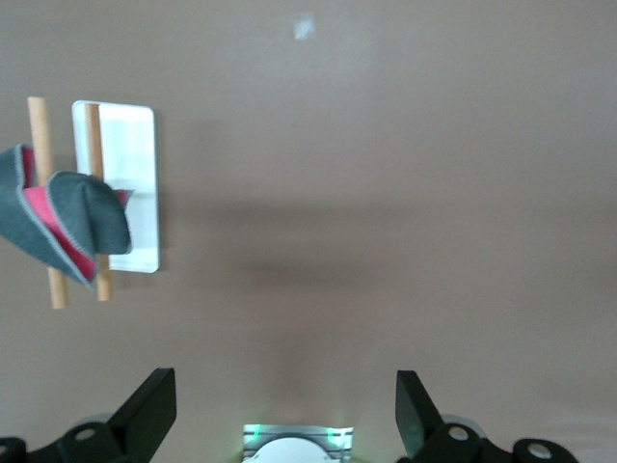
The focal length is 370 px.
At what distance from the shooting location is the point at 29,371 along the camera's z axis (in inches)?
24.71

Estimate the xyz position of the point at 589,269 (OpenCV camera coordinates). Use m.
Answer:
(0.429, 0.052, 0.571)

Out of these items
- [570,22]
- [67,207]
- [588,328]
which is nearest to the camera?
[67,207]

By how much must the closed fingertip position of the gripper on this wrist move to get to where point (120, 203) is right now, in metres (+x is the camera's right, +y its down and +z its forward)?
(-0.216, -0.101, 0.275)

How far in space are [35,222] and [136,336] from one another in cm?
28.0

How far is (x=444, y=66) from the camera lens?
0.486 m

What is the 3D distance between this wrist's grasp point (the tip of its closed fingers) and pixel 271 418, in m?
0.559

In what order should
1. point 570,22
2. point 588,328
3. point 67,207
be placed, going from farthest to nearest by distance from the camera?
1. point 588,328
2. point 570,22
3. point 67,207

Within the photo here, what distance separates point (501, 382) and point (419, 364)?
14.9cm

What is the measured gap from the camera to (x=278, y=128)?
1.673 feet

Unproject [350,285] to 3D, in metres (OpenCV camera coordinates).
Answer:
(0.060, 0.078, 0.579)

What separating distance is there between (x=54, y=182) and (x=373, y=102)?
0.390 m

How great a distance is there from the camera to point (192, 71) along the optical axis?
1.602 feet

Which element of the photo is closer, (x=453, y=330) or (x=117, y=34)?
(x=117, y=34)

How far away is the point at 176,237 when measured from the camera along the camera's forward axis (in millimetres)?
557

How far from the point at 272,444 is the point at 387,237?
1.389 ft

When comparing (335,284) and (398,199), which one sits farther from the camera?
(335,284)

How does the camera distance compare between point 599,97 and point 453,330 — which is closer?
point 599,97

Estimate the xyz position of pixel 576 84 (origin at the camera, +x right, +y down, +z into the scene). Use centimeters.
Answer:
(35.3, -20.1, 49.2)

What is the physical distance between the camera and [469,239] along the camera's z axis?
0.556 meters

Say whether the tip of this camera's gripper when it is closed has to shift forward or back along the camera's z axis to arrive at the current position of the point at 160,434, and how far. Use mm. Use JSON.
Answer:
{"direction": "back", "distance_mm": 30}

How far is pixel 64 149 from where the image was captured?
51.9 cm

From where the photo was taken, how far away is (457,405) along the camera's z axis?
647mm

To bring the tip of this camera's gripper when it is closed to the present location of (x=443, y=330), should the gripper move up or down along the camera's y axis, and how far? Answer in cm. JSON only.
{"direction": "down", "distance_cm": 9.1}

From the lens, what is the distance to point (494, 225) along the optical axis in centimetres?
55.0

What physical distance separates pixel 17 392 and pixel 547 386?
2.987 ft
